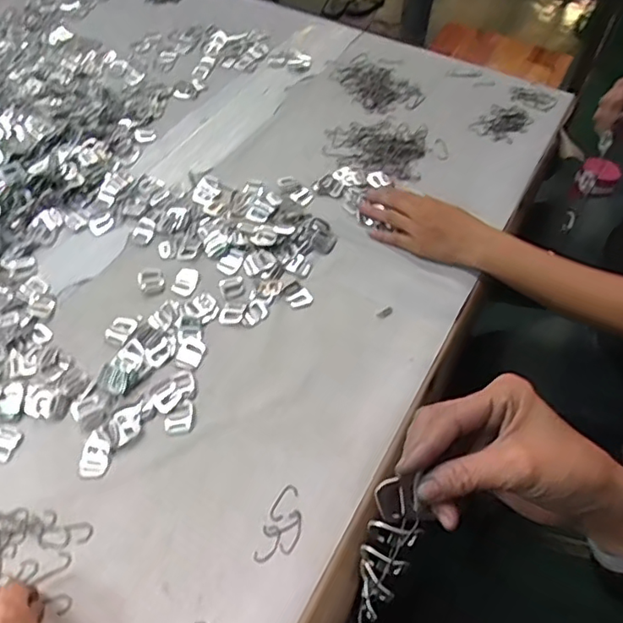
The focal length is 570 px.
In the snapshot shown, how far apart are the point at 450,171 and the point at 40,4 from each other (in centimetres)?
80.1

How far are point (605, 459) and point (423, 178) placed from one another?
19.91 inches

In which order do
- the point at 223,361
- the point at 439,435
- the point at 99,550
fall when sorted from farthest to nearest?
the point at 223,361, the point at 99,550, the point at 439,435

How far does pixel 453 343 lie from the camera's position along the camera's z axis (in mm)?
598

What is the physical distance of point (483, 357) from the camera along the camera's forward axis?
821 mm

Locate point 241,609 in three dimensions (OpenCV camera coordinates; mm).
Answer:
(-55, 234, 453)

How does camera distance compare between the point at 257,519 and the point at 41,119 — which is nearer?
the point at 257,519

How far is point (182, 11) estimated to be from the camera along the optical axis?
1004mm

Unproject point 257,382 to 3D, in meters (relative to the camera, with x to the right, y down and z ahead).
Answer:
(-0.054, 0.070, 0.569)

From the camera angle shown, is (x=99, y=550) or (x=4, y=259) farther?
(x=4, y=259)

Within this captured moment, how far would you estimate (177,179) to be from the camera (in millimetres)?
754

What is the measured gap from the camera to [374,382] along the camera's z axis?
576 mm

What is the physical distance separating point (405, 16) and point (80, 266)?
1.977 meters

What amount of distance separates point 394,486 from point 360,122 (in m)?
0.632

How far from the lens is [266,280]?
2.121 ft

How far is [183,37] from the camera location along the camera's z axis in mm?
953

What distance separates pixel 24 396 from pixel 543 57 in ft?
4.051

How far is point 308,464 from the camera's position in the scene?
0.522 metres

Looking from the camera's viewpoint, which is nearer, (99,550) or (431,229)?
(99,550)

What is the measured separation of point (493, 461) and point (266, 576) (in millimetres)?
249

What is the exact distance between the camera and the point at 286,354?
0.591 meters

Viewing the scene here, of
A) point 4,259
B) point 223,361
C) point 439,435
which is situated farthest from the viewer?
point 4,259

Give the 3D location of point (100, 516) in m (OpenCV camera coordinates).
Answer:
(-0.182, 0.175, 0.492)
